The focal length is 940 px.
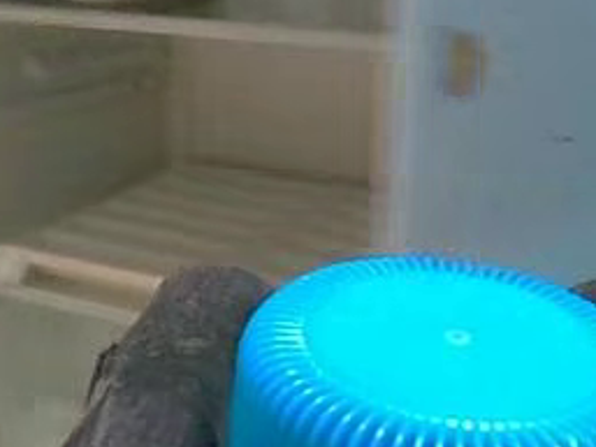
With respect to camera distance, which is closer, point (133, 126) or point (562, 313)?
point (562, 313)

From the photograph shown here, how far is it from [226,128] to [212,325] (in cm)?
75.4

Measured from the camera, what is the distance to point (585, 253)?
251 millimetres

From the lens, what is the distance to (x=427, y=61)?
0.725 feet

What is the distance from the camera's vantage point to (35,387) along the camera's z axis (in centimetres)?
64.9

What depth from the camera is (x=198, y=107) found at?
0.834m

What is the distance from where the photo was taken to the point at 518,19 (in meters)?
0.230

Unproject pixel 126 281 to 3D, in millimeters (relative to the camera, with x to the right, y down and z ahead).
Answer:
(-105, 36, 578)

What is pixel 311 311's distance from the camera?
0.070 m

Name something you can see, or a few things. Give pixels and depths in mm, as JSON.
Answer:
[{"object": "blue cap", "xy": [448, 438], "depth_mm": 57}]

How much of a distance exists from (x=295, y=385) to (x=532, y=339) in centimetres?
1.9

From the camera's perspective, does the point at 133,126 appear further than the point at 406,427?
Yes

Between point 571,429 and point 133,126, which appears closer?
point 571,429

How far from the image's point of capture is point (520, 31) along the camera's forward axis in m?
0.232

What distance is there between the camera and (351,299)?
7.1 centimetres

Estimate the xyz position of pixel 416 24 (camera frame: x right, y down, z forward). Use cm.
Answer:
(2.7, -4.6, 21.7)
